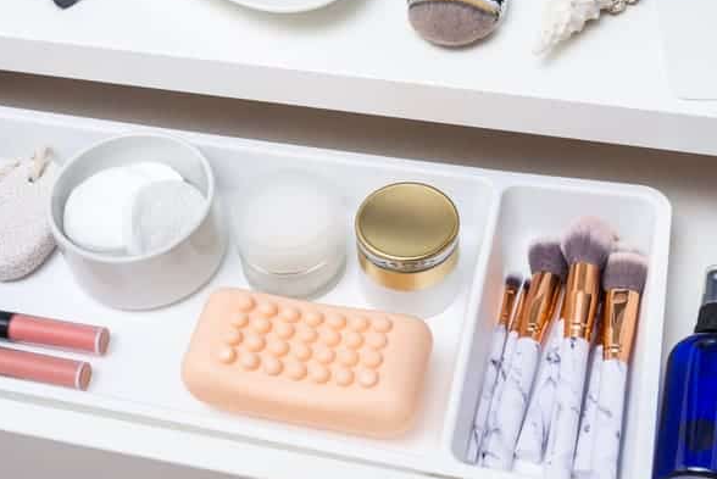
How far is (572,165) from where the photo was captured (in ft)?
2.26

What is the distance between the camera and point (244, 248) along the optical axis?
589mm

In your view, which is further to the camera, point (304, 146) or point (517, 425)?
point (304, 146)

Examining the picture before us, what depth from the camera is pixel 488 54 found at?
23.2 inches

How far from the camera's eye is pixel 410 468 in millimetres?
499

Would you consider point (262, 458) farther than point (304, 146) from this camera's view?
No

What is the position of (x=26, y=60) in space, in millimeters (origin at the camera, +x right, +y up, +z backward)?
(-215, 116, -634)

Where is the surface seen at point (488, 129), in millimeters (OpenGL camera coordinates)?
(95, 80, -722)

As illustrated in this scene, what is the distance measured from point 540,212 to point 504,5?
13 cm

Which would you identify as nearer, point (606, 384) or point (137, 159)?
point (606, 384)

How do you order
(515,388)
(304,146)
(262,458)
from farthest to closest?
(304,146)
(515,388)
(262,458)

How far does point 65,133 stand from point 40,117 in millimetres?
20

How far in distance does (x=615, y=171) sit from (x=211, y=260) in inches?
11.2

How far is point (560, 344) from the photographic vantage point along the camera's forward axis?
0.57 meters

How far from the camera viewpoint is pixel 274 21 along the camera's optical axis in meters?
0.63

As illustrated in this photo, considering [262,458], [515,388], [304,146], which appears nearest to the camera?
[262,458]

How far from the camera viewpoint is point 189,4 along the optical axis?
0.65m

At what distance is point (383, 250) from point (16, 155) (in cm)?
30

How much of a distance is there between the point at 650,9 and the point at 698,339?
21 centimetres

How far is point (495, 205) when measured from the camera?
60cm

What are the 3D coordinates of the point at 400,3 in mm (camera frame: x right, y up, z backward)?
(27, 150, -626)

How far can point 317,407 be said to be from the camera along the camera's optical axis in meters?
0.51

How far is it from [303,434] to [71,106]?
1.21ft
